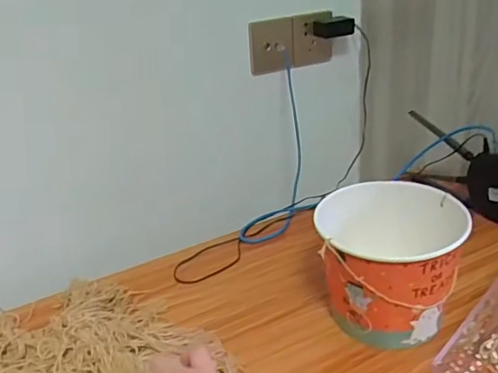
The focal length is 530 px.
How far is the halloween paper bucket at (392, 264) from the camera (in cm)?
61.0
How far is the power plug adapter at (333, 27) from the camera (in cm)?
98.9
